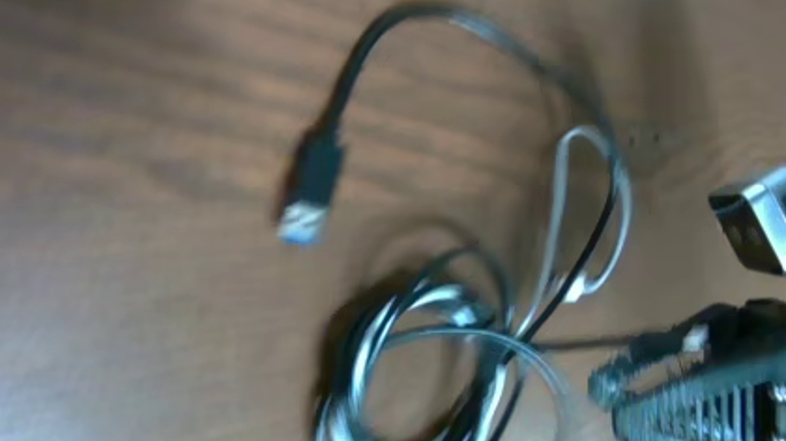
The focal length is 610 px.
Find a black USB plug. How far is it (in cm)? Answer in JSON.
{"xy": [319, 154], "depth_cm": 22.8}
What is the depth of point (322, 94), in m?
0.231
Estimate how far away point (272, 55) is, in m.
0.215
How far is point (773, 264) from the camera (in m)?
0.245
